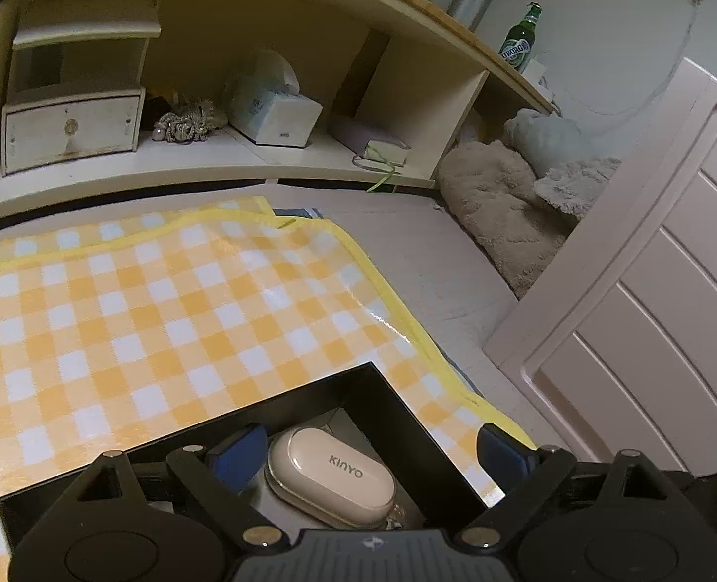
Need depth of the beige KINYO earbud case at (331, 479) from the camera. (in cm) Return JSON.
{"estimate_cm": 16.3}
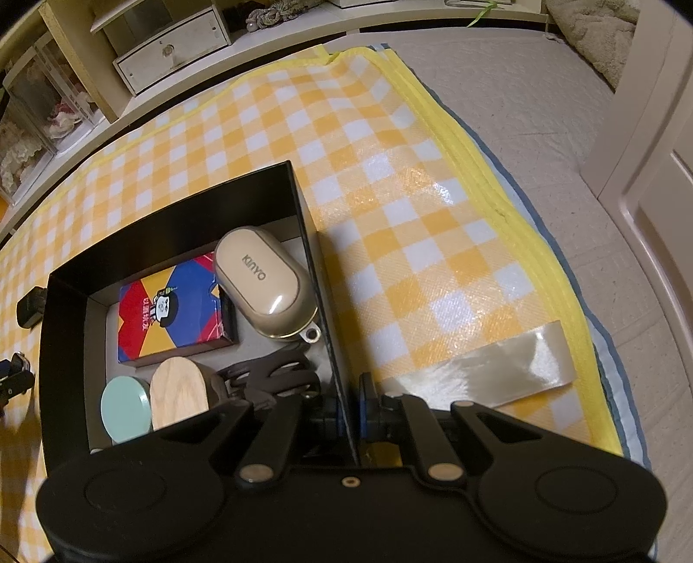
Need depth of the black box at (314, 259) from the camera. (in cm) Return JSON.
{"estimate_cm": 13.1}
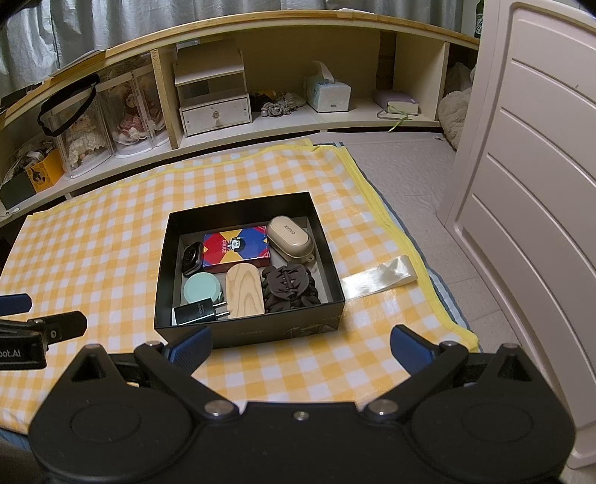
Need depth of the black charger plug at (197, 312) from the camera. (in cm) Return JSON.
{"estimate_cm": 27.3}
